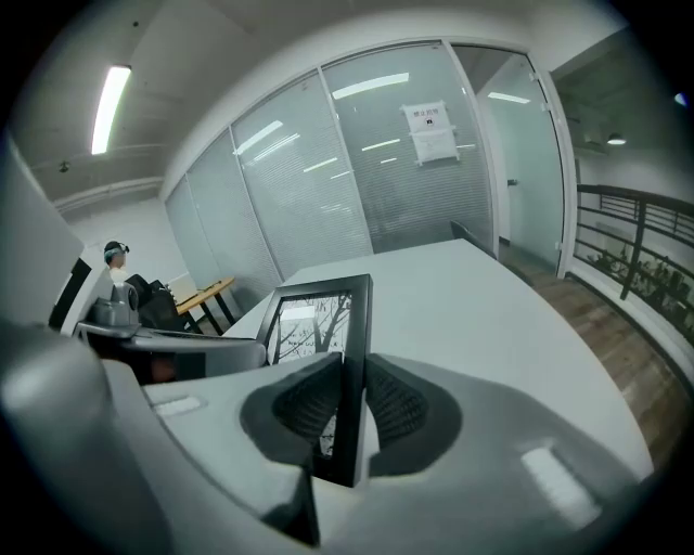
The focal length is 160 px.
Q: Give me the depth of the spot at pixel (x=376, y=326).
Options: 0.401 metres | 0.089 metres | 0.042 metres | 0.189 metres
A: 0.401 metres
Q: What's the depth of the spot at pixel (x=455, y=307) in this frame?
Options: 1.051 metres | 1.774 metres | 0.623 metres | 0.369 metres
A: 0.369 metres
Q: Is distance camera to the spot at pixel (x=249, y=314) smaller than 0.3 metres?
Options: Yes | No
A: No
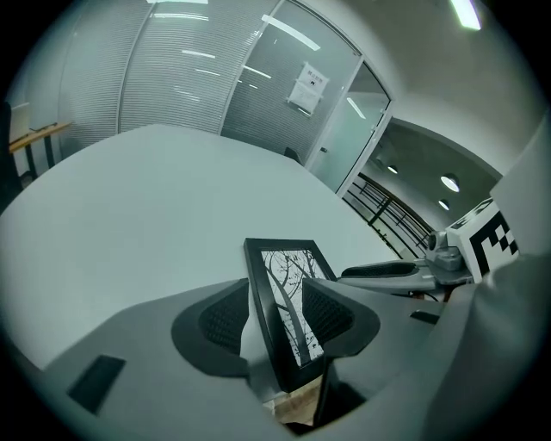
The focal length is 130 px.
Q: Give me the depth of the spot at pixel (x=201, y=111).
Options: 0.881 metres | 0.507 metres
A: 0.881 metres
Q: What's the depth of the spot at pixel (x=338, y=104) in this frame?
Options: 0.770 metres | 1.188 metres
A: 1.188 metres
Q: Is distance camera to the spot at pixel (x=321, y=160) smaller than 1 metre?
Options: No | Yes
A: No
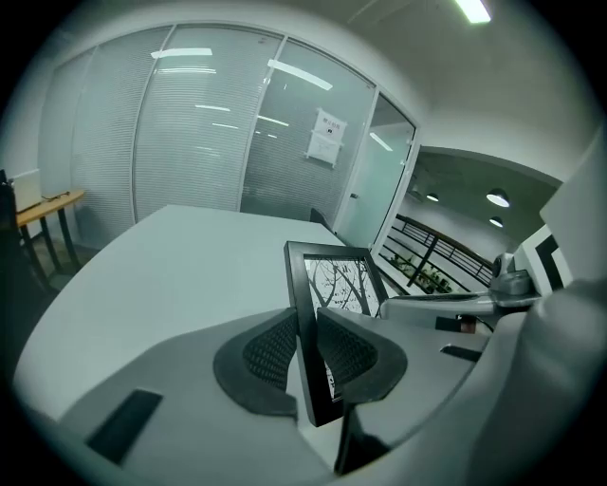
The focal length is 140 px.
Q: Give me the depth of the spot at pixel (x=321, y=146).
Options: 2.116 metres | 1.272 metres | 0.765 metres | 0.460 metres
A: 1.272 metres
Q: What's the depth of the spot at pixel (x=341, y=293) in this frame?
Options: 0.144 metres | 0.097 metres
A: 0.144 metres
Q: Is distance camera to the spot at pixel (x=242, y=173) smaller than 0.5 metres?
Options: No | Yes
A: No
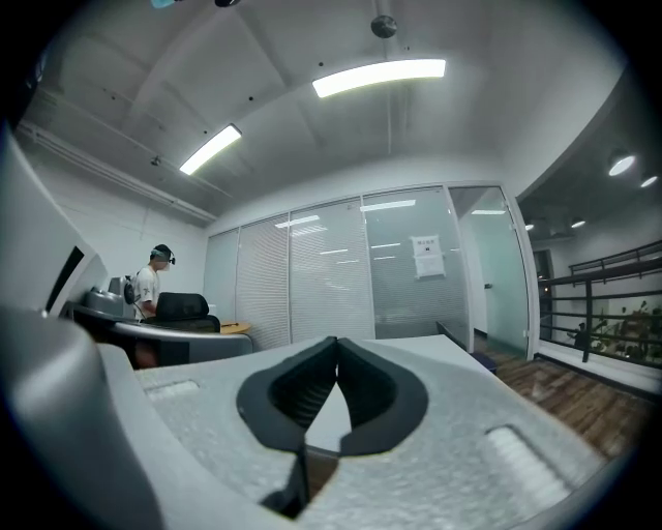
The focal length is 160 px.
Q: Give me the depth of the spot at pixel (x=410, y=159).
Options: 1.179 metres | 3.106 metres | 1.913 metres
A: 1.913 metres
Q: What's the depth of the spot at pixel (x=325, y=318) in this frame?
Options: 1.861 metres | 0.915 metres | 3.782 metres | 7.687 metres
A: 1.861 metres
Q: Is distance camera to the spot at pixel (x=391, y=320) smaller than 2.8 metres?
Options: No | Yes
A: Yes
